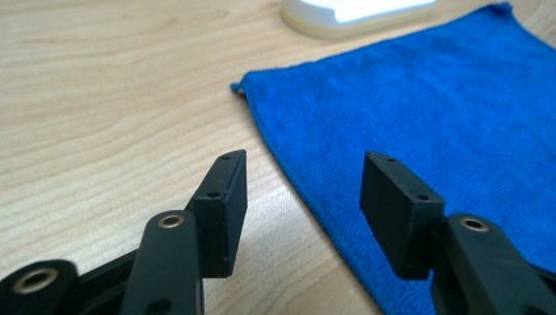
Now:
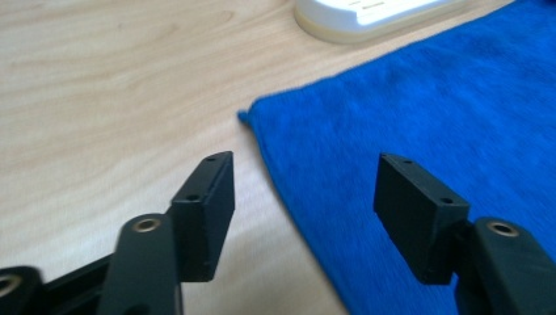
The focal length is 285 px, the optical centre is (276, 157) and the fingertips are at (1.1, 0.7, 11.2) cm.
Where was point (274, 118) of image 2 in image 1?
[263, 88]
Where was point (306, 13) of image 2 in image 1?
[291, 11]
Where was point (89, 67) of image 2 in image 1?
[96, 46]
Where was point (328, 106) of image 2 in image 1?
[311, 83]
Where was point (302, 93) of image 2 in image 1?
[288, 72]
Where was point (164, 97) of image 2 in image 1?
[165, 71]
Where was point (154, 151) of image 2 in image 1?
[154, 111]
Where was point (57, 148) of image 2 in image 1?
[64, 107]
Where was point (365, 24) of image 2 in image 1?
[343, 21]
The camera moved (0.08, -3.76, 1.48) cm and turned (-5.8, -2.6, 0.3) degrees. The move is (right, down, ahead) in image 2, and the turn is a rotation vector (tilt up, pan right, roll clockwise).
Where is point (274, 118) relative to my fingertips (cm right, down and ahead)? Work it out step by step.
In image 1: (263, 88)
Lens distortion: small
Without the rotation = (263, 88) rotated by (5.8, 2.6, -0.3) degrees = (275, 57)
Parallax in y = 57 - 118 = -61 px
Pixels from centre = 57 - 157 = -100 px
Depth = (focal length * move down - pixels from centre * move ahead) / parallax = (285 * (-3.76) - (-100) * 1.48) / (-61) = (-1071.6 - (-148)) / (-61) = -923.6 / (-61) = 15.1 cm
Right of the camera = (x - centre x) * depth / focal length = (274 - 276) * 15.1 / 285 = -0.1 cm
Down from the camera = (y - centre y) * depth / focal length = (118 - 157) * 15.1 / 285 = -2.1 cm
From the fingertips = (right, down, depth) - fingertips = (-0.1, -2.1, 15.1) - (1.1, 0.7, 11.2) = (-1.2, -2.8, 3.9) cm
If I closed now, would that point be between the fingertips? no
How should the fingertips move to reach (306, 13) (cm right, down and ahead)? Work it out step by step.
In image 1: (291, 11)
Lens distortion: small
Without the rotation = (291, 11) rotated by (5.8, 2.6, -0.3) degrees = (304, -28)
Parallax in y = -28 - 13 = -41 px
Pixels from centre = -28 - 157 = -185 px
Depth = (focal length * move down - pixels from centre * move ahead) / parallax = (285 * (-3.76) - (-185) * 1.48) / (-41) = (-1071.6 - (-273.8)) / (-41) = -797.8 / (-41) = 19.5 cm
Right of the camera = (x - centre x) * depth / focal length = (306 - 276) * 19.5 / 285 = 2.1 cm
Down from the camera = (y - centre y) * depth / focal length = (13 - 157) * 19.5 / 285 = -9.9 cm
From the fingertips = (right, down, depth) - fingertips = (2.1, -9.9, 19.5) - (1.1, 0.7, 11.2) = (1.0, -10.6, 8.3) cm
If I closed now, would that point be between the fingertips? no
